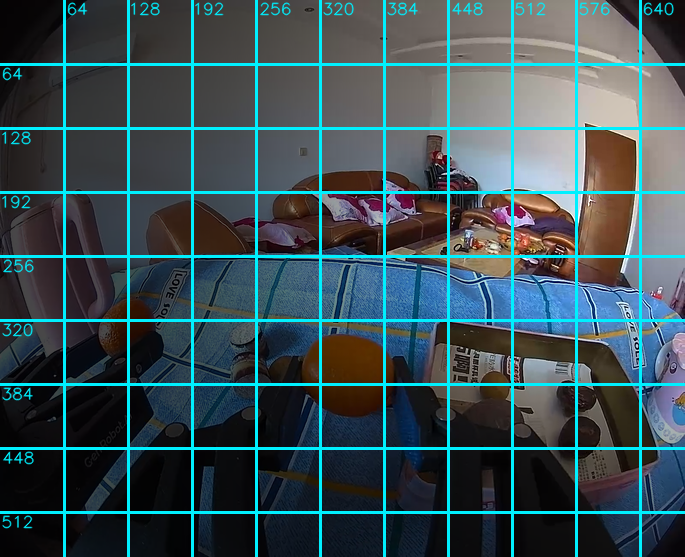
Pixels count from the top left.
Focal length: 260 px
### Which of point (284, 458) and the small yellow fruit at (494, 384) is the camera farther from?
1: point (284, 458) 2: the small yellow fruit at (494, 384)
2

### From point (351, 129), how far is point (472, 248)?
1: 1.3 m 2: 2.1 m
2

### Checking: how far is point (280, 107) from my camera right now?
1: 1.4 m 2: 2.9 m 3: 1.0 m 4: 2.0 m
4

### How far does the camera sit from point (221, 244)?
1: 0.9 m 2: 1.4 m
1

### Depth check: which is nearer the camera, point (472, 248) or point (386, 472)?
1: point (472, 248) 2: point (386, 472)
2

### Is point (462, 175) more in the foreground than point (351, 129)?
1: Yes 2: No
2

